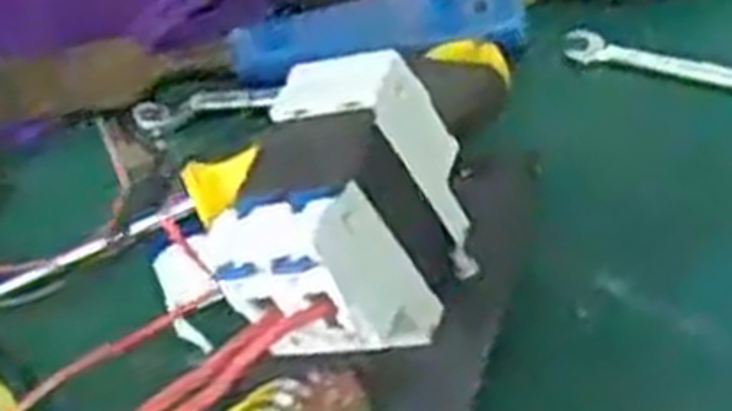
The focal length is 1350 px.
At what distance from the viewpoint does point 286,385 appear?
38.9 centimetres

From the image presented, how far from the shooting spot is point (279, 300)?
36.2cm

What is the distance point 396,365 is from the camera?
1.260 feet

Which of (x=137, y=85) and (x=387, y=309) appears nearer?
(x=387, y=309)

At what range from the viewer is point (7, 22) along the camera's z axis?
518 millimetres

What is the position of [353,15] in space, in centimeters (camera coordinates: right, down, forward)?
(-0.4, -6.8, 48.7)

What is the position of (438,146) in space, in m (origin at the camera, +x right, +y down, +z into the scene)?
(0.022, -0.018, 0.402)

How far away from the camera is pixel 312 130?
14.85 inches

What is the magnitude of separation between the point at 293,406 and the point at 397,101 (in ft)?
0.295

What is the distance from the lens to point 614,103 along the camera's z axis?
0.472 metres

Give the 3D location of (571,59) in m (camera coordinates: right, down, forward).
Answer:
(0.074, -0.053, 0.485)

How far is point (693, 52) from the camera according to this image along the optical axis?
48.6 centimetres

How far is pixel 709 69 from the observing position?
0.471 metres

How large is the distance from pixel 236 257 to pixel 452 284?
68 mm

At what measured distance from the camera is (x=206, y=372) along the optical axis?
355mm

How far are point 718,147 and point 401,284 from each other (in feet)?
0.481

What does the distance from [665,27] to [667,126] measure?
0.044m

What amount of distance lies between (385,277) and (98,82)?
174 millimetres

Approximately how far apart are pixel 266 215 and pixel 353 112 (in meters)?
0.040
